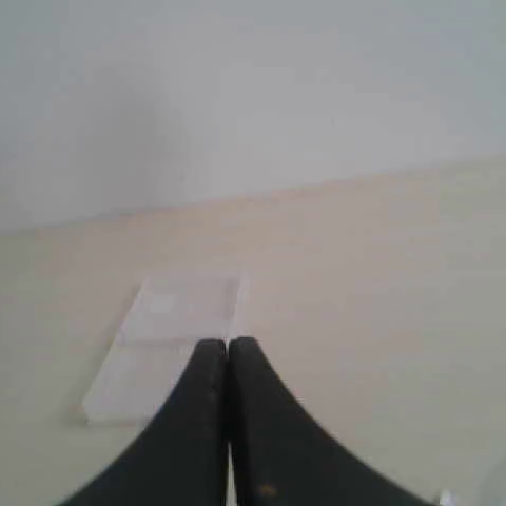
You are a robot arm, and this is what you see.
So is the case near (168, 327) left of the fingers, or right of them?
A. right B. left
B. left
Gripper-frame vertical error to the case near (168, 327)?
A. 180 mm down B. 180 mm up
A. 180 mm down
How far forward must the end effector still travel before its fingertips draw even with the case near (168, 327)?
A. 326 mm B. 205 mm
A. 326 mm
